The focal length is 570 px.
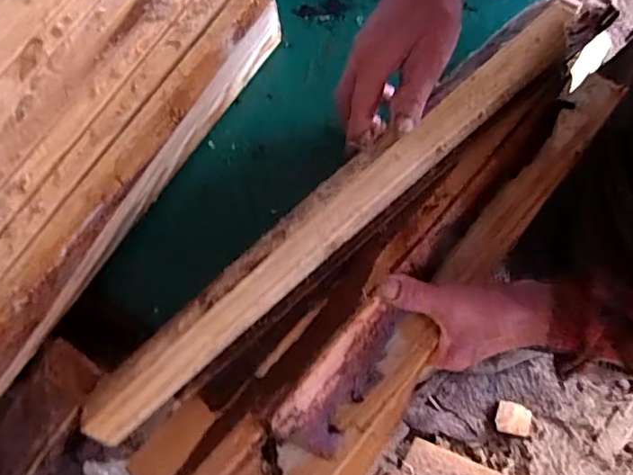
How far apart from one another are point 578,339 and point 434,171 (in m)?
0.172

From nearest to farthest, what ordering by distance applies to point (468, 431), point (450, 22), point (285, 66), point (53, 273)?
point (450, 22), point (53, 273), point (285, 66), point (468, 431)

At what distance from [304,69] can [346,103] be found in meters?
0.110

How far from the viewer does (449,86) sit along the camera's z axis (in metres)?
0.445

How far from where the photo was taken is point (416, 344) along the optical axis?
437 millimetres

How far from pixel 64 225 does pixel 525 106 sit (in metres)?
0.385

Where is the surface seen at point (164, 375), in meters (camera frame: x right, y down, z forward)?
(-0.114, 0.104, 0.433)

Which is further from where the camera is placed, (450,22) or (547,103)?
(547,103)

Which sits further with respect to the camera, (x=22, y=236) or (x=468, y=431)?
(x=468, y=431)

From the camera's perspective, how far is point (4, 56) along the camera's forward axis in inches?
18.81

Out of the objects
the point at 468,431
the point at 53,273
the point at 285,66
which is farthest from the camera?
the point at 468,431

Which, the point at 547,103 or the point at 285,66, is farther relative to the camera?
the point at 285,66

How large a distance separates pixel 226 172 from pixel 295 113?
0.280 feet

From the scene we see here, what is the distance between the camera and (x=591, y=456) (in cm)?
122.5

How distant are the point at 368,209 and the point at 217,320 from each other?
14.5cm

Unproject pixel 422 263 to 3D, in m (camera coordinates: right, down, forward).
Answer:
(0.082, 0.020, 0.434)

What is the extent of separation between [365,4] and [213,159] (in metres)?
0.213

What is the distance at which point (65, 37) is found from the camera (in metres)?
0.482

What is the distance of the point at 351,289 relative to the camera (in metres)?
0.460

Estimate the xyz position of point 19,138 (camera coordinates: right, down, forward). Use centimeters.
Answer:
(-22.8, -7.6, 45.6)

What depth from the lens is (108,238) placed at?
1.588ft

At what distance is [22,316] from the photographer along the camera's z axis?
44.8cm

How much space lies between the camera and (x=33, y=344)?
473 mm
